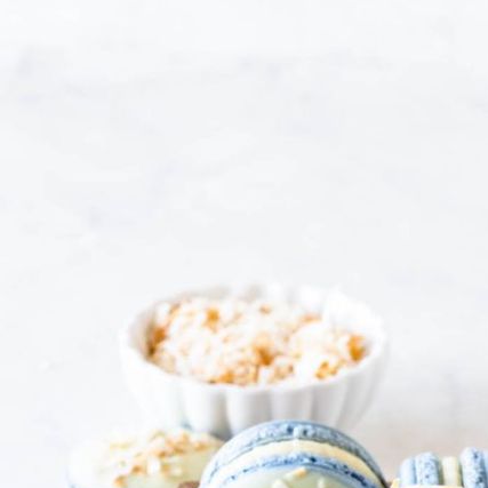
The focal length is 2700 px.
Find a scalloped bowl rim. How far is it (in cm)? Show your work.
Location: (255, 292)
Edge pixels: (119, 337), (386, 337)
Size in the image = 386 - 119 = 267 px
Actual size: about 7.7 cm
Distance from the camera = focal length * actual size / size in the image = 2700 * 7.7 / 267 = 77.9 cm
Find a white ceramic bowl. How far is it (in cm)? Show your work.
Location: (256, 398)
Edge pixels: (130, 385), (385, 360)
Size in the image = sqrt((385 - 130)^2 + (385 - 360)^2) = 256 px
Actual size: about 7.1 cm
Distance from the camera = focal length * actual size / size in the image = 2700 * 7.1 / 256 = 74.9 cm
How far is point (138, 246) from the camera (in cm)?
91.9
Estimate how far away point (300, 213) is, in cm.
95.1
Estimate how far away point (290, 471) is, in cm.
62.0
